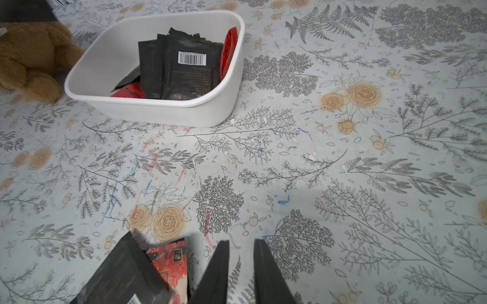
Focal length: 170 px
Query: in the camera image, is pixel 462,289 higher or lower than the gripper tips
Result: Lower
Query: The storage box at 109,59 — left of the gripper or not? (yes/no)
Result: Yes
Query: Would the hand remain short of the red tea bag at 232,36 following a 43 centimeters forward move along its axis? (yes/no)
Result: No
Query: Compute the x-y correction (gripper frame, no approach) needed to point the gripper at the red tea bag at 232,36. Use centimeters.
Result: 1.4 centimeters to the left, 11.6 centimeters up
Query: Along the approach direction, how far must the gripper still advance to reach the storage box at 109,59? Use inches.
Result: Around 10.2 inches
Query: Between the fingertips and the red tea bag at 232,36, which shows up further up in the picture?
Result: The red tea bag at 232,36
